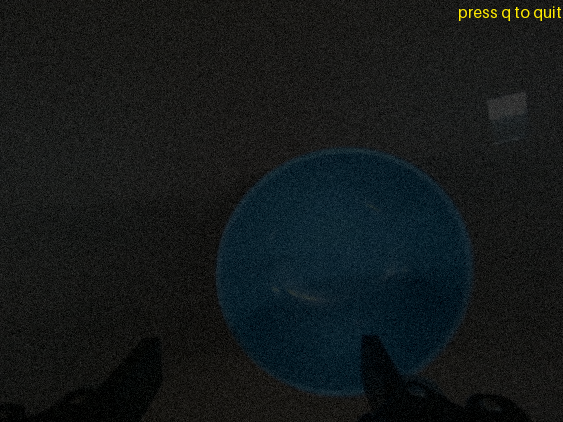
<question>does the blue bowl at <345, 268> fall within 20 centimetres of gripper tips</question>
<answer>Yes.</answer>
